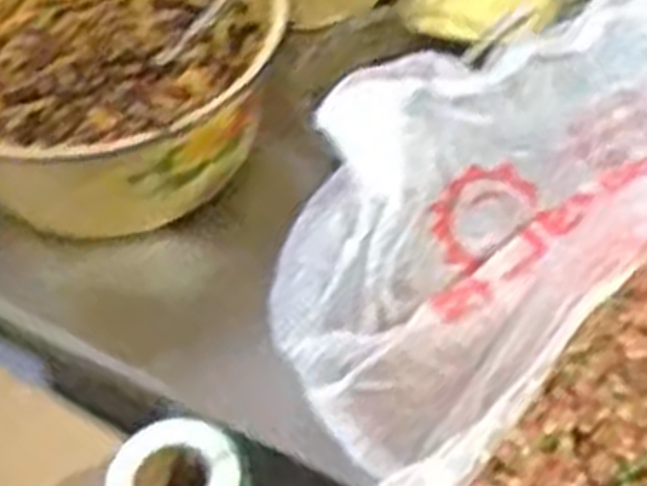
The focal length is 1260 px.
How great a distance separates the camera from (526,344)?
1.987 feet

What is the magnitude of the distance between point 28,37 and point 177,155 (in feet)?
0.515

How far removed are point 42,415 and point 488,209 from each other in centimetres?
30.1

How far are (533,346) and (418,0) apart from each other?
0.367 metres

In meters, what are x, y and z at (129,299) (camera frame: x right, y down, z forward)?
(-0.123, 0.036, 0.820)

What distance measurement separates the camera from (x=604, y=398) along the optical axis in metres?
0.667

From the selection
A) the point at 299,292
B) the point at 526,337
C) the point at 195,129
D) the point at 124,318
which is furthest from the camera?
the point at 124,318

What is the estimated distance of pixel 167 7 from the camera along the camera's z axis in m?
0.849

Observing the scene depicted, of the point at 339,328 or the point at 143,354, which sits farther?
the point at 143,354

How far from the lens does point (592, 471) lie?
2.151 feet

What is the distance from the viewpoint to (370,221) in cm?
66.6

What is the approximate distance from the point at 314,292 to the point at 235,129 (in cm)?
16.7

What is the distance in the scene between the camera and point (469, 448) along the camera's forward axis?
1.927 feet

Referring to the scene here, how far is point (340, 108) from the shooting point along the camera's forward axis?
68.9 centimetres

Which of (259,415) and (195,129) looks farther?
(259,415)

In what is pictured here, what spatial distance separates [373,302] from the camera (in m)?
0.652

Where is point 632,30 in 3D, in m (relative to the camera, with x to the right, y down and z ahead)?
(0.172, -0.119, 0.689)

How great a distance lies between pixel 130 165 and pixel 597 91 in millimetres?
272

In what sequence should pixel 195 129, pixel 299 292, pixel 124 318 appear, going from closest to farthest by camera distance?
pixel 299 292 < pixel 195 129 < pixel 124 318

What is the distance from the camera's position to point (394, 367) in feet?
2.027

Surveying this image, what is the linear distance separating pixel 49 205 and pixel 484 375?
0.987 ft

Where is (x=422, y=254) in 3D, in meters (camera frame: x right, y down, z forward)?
(0.052, 0.006, 0.665)

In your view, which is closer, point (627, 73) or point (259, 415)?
point (627, 73)
